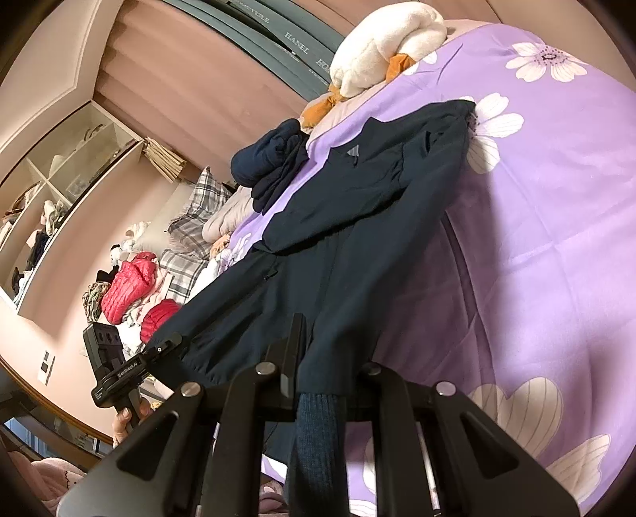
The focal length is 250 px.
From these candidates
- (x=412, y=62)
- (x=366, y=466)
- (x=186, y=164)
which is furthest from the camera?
(x=186, y=164)

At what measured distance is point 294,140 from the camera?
2.583 ft

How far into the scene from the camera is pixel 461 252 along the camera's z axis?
0.704 ft

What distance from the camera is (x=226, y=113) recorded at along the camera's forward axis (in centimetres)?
135.0

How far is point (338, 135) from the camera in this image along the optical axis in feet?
2.221

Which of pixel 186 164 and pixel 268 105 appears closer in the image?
pixel 268 105

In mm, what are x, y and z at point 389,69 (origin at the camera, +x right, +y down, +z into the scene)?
(211, -570, 544)

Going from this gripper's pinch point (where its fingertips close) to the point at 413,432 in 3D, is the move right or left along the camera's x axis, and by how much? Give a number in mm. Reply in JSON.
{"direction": "right", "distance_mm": 25}

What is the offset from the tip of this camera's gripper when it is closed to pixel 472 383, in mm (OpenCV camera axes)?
(116, 58, 13)

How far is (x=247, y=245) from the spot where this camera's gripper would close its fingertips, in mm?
750

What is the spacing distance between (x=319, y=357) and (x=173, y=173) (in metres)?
2.038

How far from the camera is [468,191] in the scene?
24.5cm

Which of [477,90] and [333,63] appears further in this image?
[333,63]

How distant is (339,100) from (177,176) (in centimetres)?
147.6

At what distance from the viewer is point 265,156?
0.770 metres

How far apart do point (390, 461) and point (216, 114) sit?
1.827m

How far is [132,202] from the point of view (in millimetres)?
1481

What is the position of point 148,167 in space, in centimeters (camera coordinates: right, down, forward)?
(-148.6, -80.6, 163.4)

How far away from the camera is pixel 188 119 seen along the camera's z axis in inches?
54.15

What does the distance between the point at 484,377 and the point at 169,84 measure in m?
2.002

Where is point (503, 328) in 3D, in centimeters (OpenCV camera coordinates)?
(14.5, 5.4, 14.7)

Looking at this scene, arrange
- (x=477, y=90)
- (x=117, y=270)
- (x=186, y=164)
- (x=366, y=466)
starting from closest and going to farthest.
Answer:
(x=366, y=466)
(x=477, y=90)
(x=117, y=270)
(x=186, y=164)

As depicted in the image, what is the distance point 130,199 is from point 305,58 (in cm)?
163.3

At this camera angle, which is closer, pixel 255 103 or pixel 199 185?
pixel 255 103

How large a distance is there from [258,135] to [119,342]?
5.132 feet

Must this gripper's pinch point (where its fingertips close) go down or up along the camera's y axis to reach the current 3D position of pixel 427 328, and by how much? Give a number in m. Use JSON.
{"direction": "down", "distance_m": 0.025}

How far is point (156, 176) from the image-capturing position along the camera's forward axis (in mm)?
1668
